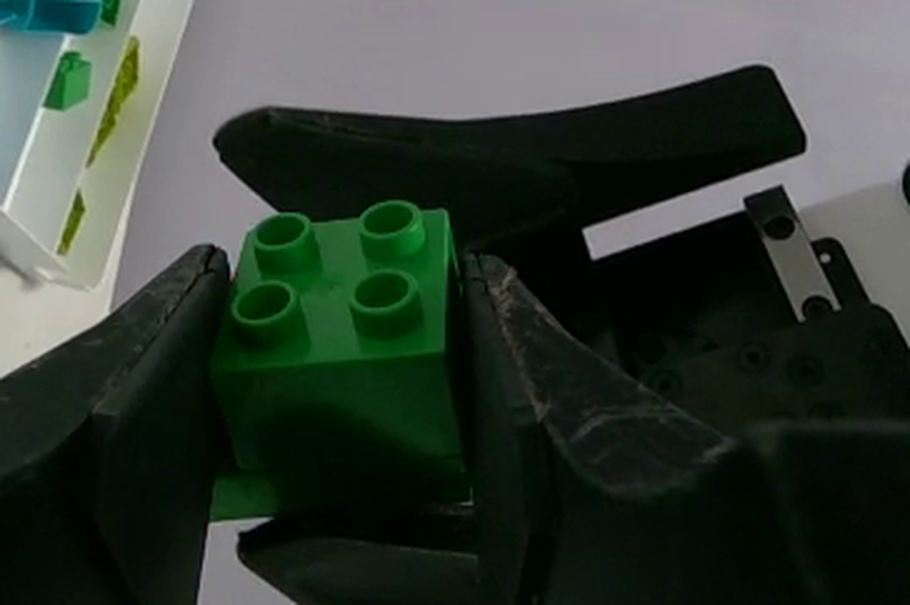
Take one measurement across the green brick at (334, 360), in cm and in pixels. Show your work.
Physical size ~ 3.8 cm
Edge pixels: (329, 223), (340, 493)
Size in pixels = sqrt((340 - 329)**2 + (493 - 223)**2) = 270 px
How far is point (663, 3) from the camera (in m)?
0.77
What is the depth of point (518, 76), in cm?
77.7
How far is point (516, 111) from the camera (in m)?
0.78
